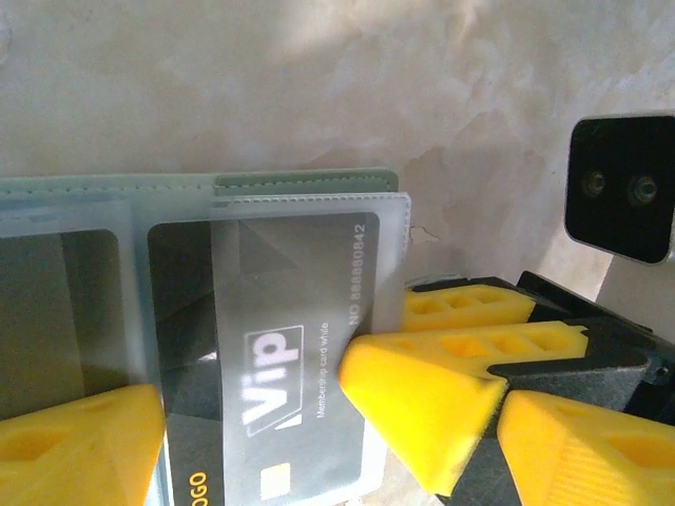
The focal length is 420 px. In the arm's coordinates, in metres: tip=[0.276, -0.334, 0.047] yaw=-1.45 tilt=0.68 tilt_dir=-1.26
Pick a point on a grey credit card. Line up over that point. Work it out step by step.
Grey credit card: pixel (293, 276)
Spot straight below the gripper: (292, 373)
Error right in the picture: about 0.001 m
Error up in the picture: about 0.027 m
Picture right, in the arm's axes = (cos(yaw), sin(yaw)) = (cos(-1.45), sin(-1.45)) = (0.121, -0.993)
Picture up, in the arm's axes = (-sin(yaw), cos(yaw)) = (0.993, 0.121)
Move = error right * picture right + error up * picture up = 0.001 * (0.121, -0.993) + 0.027 * (0.993, 0.121) = (0.027, 0.002) m
Goal = tip + move = (0.276, -0.334) + (0.027, 0.002) = (0.303, -0.332) m
Length of the move = sqrt(0.027^2 + 0.002^2) = 0.027 m
Lined up before the move (within 0.02 m)? 0.027 >= 0.02, so no
